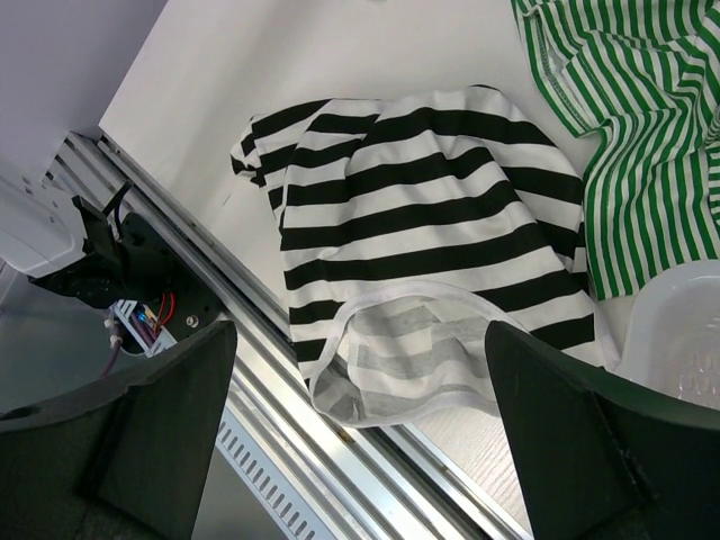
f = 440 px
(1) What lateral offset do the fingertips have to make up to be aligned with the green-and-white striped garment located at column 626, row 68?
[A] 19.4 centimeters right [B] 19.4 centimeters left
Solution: A
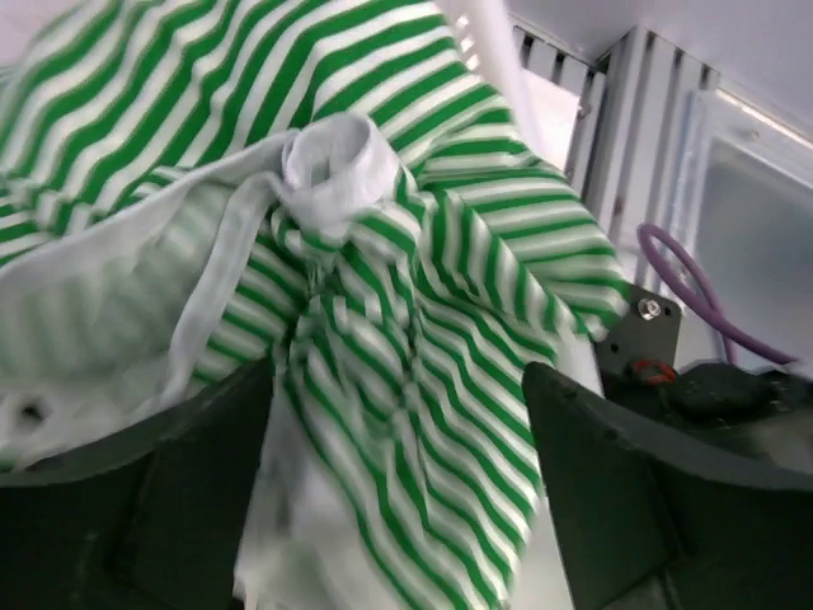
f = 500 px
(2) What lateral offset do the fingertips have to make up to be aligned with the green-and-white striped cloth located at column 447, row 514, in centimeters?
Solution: 1.3 centimeters right
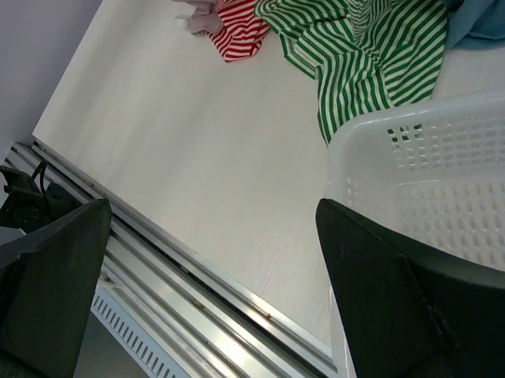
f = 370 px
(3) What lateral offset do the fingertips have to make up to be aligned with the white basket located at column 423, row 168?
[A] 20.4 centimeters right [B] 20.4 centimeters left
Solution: A
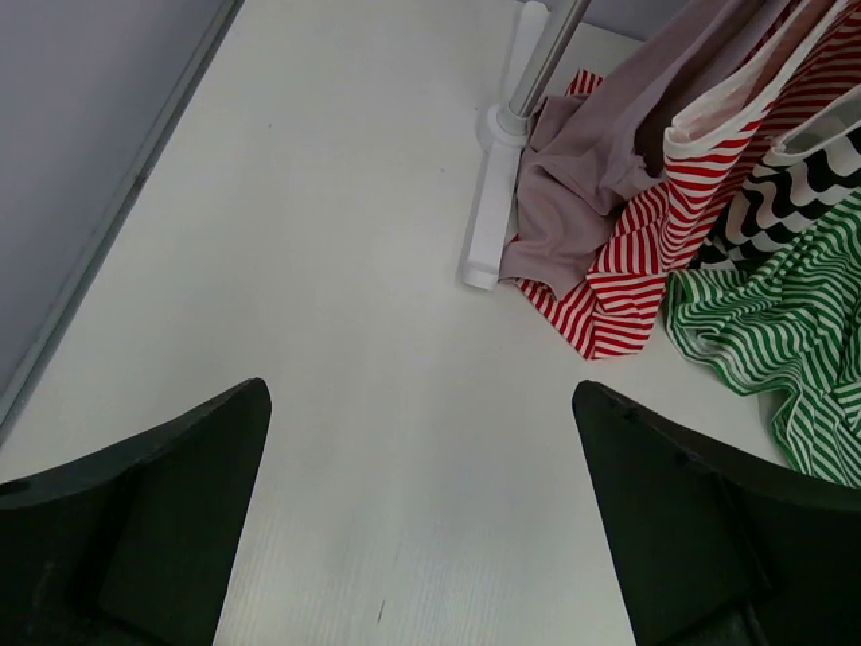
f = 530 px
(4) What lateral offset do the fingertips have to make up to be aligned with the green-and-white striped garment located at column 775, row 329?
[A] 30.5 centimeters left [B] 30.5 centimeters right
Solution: B
